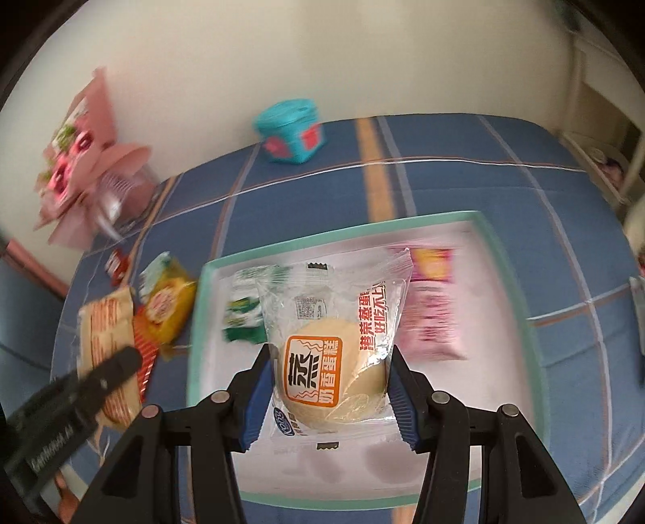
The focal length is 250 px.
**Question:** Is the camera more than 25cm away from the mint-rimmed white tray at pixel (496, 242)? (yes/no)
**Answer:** No.

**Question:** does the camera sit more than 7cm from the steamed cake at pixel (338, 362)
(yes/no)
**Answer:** Yes.

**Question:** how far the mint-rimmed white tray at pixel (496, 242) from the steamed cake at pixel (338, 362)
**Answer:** 18.3cm.

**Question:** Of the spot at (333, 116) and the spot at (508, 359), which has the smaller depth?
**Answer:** The spot at (508, 359).

